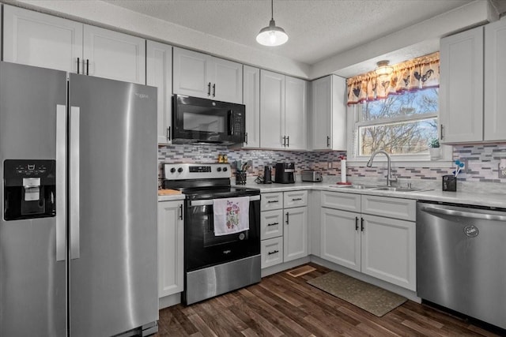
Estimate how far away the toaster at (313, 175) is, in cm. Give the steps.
Opposite edges: (300, 175), (322, 175)
Real size ≈ 28.3 cm
Size in pixels = 322 - 300 = 22 px
Focal length ≈ 290 px
Distance = focal length · real size / size in pixels = 290 · 28.3 / 22 = 373.0 cm
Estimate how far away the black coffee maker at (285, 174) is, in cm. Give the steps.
Opposite edges: (284, 162), (284, 183)
Real size ≈ 26.6 cm
Size in pixels = 183 - 162 = 21 px
Distance = focal length · real size / size in pixels = 290 · 26.6 / 21 = 367.3 cm
